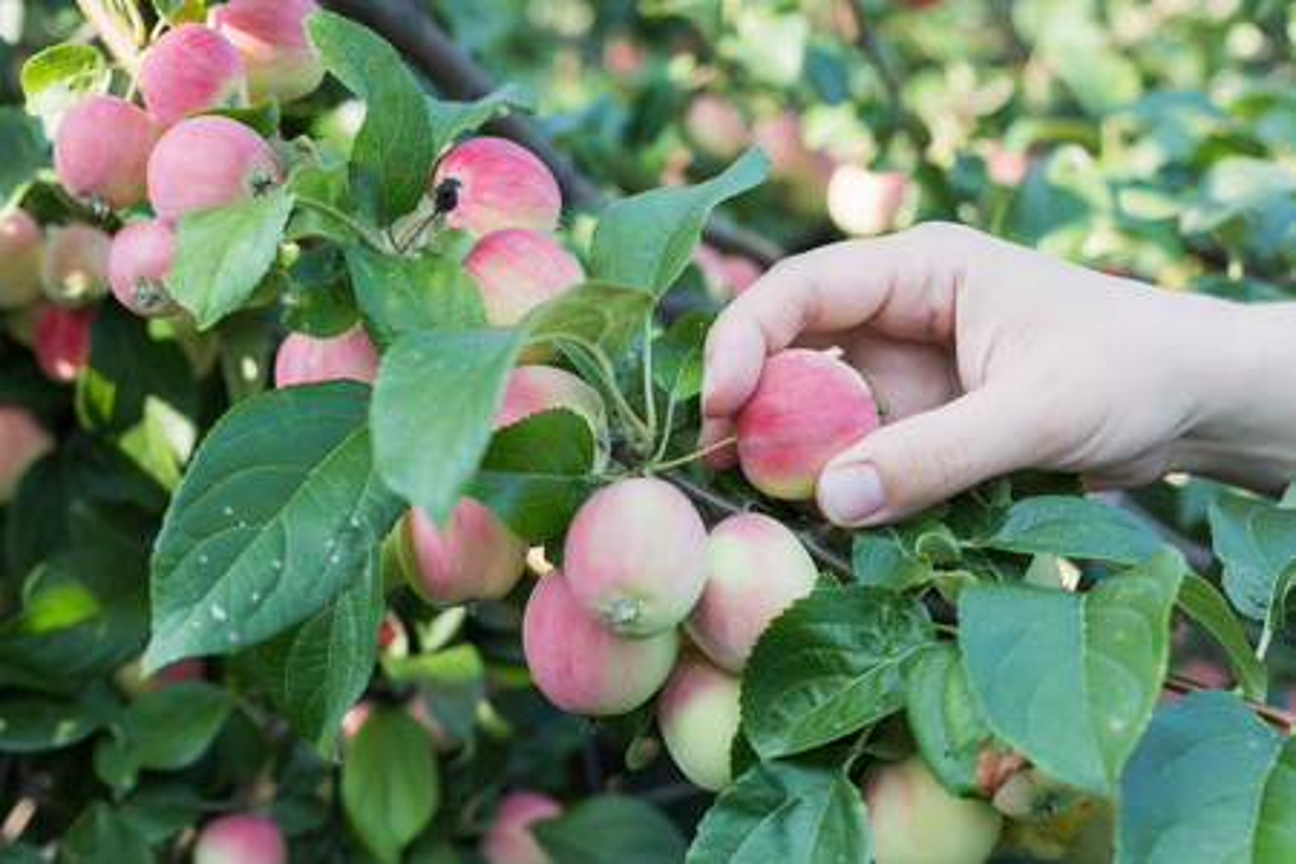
Question: How much is the width of the green leaf seen at column 269, row 522? Give it in centimetres. Format: JSON
Answer: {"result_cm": 5.1}

Question: For the log: distance between the green leaf seen at column 269, row 522 and the apple seen at column 588, row 655? Give it in centimetres. Format: JSON
Answer: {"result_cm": 9.3}

Question: how long the apple seen at column 588, row 655 is? Give it in centimetres. Format: JSON
Answer: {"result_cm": 4.3}

